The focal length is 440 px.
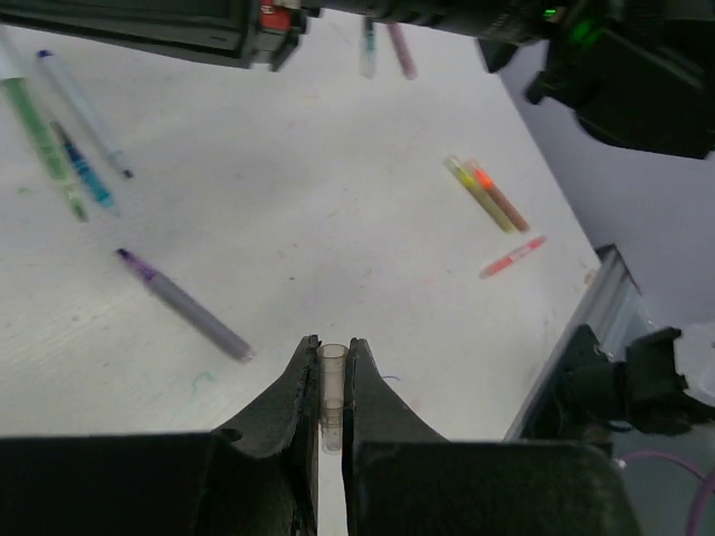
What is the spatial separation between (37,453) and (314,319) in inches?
11.83

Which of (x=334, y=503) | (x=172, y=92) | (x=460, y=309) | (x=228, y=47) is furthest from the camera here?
(x=460, y=309)

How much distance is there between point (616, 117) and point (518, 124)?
45.6 centimetres

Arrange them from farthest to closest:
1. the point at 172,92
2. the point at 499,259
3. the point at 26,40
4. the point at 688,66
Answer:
the point at 499,259 → the point at 172,92 → the point at 26,40 → the point at 688,66

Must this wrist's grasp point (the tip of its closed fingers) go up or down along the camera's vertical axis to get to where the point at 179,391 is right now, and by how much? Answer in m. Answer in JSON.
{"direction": "down", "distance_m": 0.048}

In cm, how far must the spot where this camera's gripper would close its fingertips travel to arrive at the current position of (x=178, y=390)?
16.2

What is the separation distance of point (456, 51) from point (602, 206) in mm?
322

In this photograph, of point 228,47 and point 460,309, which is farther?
point 460,309

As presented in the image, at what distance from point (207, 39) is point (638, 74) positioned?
163 millimetres

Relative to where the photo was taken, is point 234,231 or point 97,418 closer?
point 97,418

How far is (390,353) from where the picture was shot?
0.367 meters

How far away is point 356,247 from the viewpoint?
0.376 metres

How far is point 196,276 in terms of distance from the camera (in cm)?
28.6

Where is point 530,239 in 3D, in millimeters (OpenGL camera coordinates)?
(208, 40, -546)

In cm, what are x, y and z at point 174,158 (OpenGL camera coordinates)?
(-13.1, 7.8, -29.8)

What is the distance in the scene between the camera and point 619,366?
0.448 metres

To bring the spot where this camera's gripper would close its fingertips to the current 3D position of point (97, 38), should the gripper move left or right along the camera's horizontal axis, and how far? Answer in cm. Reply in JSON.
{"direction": "left", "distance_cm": 7.4}

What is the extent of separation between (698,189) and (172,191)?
25.40 inches

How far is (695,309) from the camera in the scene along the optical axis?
2.161 feet

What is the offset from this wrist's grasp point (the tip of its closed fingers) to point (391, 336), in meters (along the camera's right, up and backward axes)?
(0.031, -0.031, -0.225)

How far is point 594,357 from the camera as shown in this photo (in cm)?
53.9

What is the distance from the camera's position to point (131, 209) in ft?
0.894

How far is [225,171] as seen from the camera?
0.319 m

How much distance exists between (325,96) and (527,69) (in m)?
0.372

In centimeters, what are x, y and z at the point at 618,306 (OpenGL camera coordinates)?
(37.6, -5.2, -64.1)

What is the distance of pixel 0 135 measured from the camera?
0.241 metres
